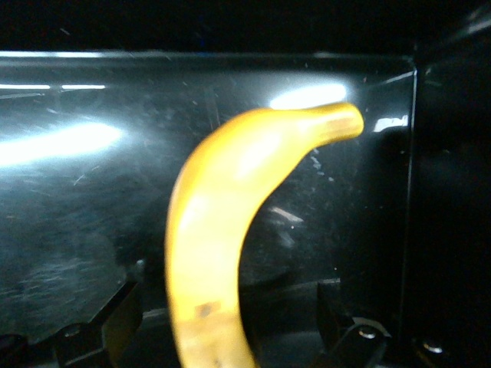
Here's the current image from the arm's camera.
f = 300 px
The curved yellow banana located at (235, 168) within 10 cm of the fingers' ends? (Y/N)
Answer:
Y
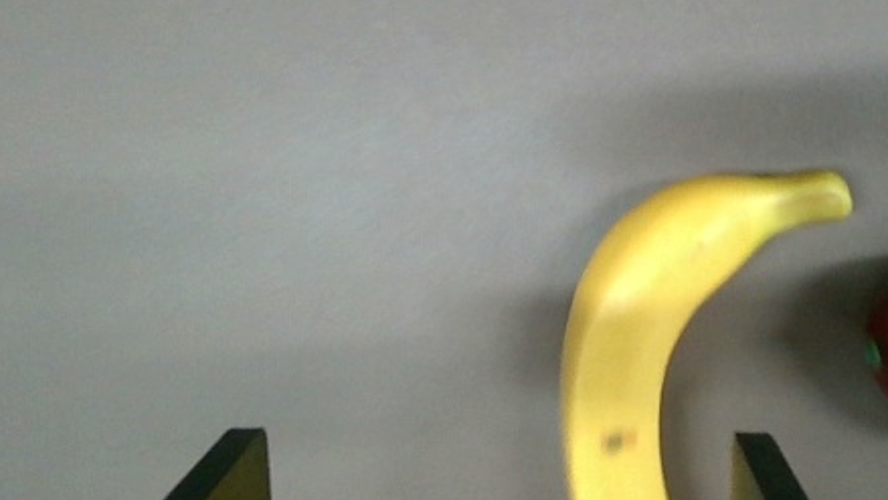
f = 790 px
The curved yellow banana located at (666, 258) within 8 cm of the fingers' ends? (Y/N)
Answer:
N
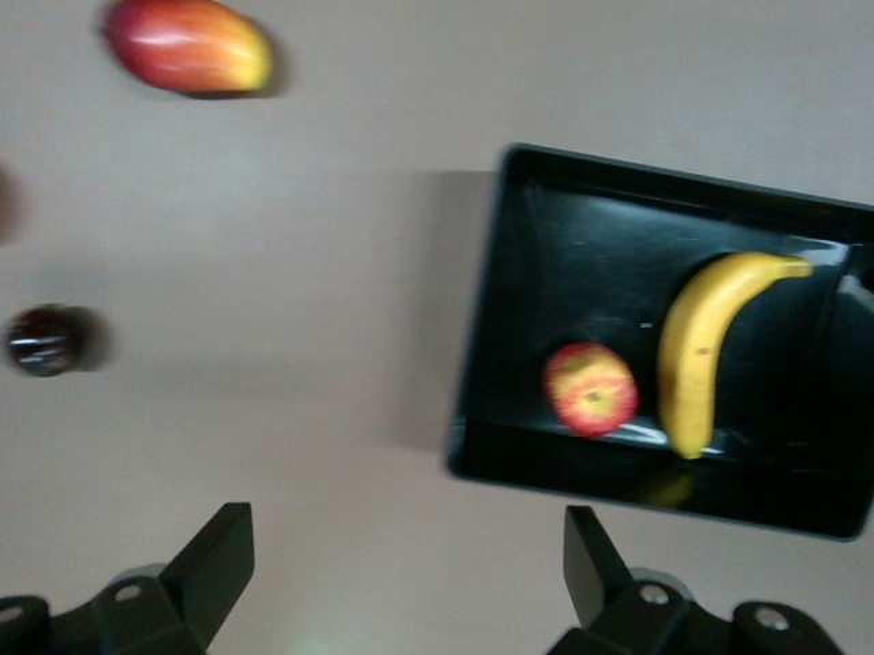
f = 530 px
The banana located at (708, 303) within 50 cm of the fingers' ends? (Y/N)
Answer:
Y
